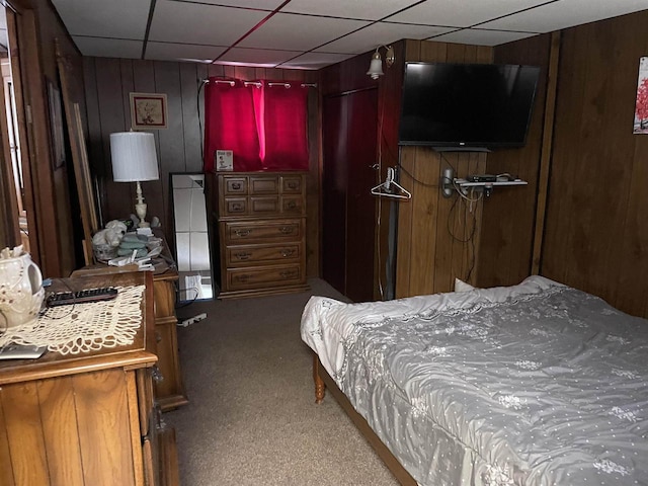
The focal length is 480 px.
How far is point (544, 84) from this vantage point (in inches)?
130

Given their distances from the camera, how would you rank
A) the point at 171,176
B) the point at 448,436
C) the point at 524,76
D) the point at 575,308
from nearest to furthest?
the point at 448,436 < the point at 575,308 < the point at 524,76 < the point at 171,176

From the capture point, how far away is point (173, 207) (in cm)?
458

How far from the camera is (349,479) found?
2.15 m

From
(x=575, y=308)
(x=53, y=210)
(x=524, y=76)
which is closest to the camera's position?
(x=53, y=210)

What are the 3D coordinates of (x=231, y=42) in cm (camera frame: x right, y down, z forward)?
(-68, -149, 352)

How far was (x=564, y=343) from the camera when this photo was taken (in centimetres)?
217

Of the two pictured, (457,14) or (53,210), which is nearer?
(53,210)

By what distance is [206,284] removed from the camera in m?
4.63

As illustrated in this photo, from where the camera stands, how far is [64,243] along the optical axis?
7.95ft

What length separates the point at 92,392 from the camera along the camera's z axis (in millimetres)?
1156

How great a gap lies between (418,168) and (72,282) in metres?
2.63

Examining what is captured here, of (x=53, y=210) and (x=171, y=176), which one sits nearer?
(x=53, y=210)

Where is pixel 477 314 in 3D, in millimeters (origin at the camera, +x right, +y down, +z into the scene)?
(811, 377, 2520)

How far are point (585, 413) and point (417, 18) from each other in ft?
7.53

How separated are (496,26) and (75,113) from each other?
2.74 meters

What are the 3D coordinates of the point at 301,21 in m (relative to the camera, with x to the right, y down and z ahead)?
(-0.14, -1.35, 2.91)

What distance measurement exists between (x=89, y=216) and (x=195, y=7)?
1.38m

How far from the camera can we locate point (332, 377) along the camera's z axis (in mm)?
2467

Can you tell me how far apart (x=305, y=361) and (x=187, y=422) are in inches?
37.3

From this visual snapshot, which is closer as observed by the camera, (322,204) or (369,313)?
(369,313)

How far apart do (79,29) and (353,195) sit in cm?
247

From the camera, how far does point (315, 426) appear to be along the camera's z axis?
8.38 ft
